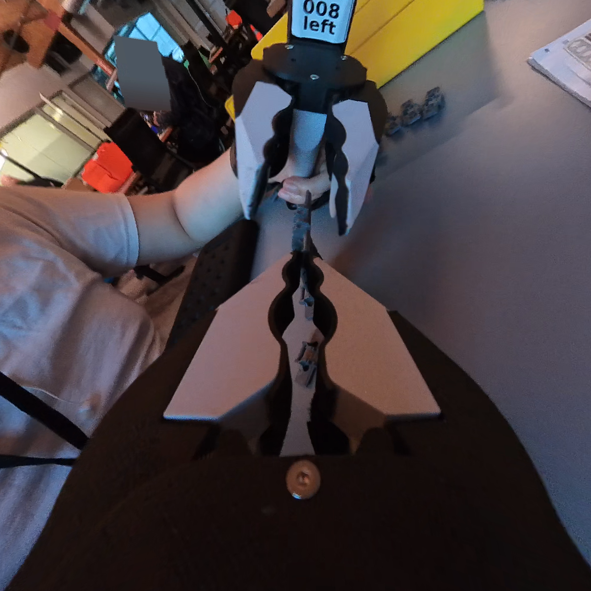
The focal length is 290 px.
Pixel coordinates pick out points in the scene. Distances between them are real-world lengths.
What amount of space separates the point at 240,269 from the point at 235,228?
0.068m

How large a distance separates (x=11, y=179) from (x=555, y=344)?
5.878 metres

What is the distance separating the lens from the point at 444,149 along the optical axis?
205mm

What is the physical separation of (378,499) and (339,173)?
14.7cm

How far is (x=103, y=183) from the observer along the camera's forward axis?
8.503 ft

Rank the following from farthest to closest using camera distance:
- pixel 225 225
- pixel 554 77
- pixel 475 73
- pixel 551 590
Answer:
pixel 225 225 → pixel 475 73 → pixel 554 77 → pixel 551 590

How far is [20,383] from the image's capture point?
269mm

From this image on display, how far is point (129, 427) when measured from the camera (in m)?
0.066

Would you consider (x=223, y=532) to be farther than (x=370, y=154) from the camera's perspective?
No

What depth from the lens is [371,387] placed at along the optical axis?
2.80 inches

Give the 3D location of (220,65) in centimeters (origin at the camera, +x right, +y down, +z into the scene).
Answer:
(-112.2, -346.7, 417.1)

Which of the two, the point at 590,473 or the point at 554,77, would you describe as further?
the point at 554,77

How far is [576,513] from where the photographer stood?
0.299 feet

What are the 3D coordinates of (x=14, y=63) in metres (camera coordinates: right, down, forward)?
(-4.808, -4.004, 4.924)

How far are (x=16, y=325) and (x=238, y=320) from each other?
31.0 centimetres

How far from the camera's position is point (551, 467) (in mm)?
99

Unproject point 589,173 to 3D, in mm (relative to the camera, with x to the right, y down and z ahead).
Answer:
(147, -61, 132)

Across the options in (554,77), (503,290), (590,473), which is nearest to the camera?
(590,473)

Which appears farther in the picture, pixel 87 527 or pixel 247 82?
pixel 247 82

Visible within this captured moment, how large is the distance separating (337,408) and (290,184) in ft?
0.646

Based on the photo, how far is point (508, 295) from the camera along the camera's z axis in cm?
13.2

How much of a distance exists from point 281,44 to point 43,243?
0.316 meters

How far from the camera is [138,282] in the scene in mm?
3154
